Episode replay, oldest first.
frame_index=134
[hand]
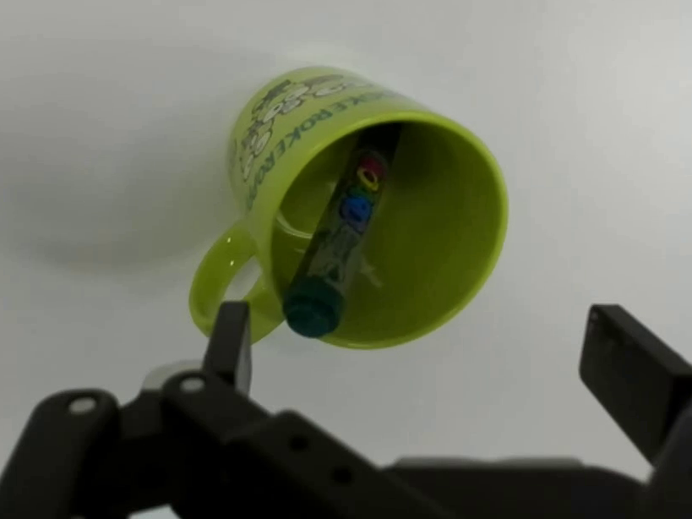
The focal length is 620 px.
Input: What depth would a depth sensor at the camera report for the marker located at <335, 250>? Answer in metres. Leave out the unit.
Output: 0.210
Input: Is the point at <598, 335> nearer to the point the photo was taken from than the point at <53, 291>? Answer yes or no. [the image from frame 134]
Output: Yes.
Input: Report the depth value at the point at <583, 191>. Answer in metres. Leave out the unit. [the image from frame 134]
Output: 0.341
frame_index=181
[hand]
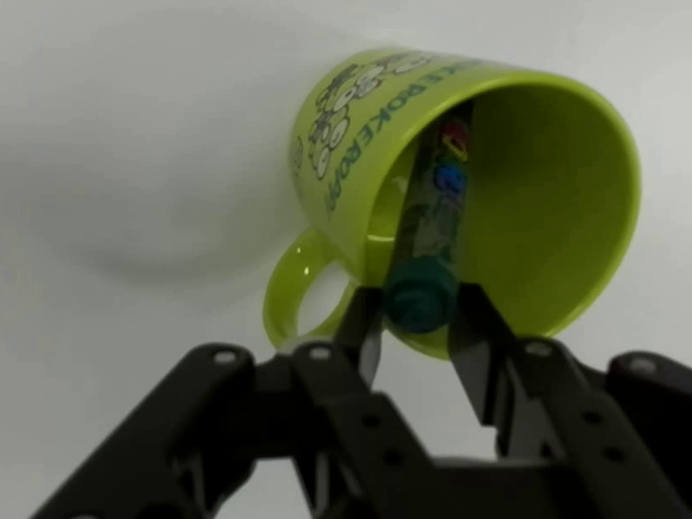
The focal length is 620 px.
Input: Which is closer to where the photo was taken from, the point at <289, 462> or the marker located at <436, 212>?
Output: point at <289, 462>
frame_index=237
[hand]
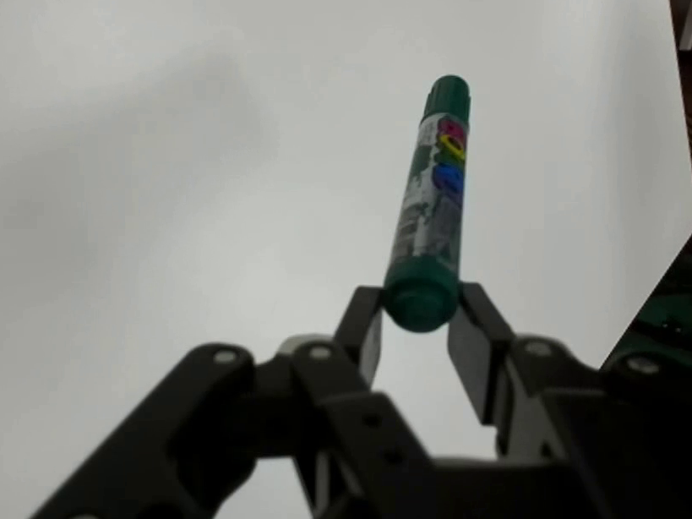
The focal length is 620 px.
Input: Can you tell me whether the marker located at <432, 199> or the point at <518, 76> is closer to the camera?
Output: marker located at <432, 199>
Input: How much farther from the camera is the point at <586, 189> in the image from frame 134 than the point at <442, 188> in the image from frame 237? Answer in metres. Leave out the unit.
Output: 0.155
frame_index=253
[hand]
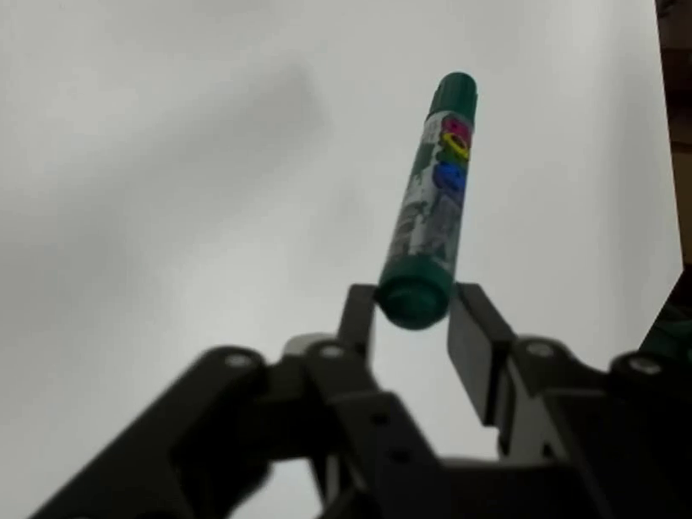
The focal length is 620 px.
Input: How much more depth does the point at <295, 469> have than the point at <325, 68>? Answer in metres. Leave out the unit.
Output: 0.054
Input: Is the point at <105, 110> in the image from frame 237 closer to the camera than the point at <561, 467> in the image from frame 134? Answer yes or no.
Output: No.
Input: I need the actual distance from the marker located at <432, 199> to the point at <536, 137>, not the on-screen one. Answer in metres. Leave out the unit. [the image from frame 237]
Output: 0.317
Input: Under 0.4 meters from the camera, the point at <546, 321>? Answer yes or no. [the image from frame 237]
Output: No.
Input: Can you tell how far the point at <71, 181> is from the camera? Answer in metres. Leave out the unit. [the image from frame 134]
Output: 0.258
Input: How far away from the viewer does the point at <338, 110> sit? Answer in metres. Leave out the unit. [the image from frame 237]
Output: 0.339
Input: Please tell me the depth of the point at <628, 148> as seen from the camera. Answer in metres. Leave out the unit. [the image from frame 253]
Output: 0.522
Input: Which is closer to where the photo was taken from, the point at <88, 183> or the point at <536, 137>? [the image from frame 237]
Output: point at <88, 183>
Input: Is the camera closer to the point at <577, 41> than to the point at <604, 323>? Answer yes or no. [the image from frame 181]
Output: Yes.
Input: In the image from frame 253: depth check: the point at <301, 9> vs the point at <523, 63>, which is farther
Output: point at <523, 63>
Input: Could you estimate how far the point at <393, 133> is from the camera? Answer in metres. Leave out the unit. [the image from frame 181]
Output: 0.163
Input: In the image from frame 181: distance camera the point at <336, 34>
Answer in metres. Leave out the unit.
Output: 0.233
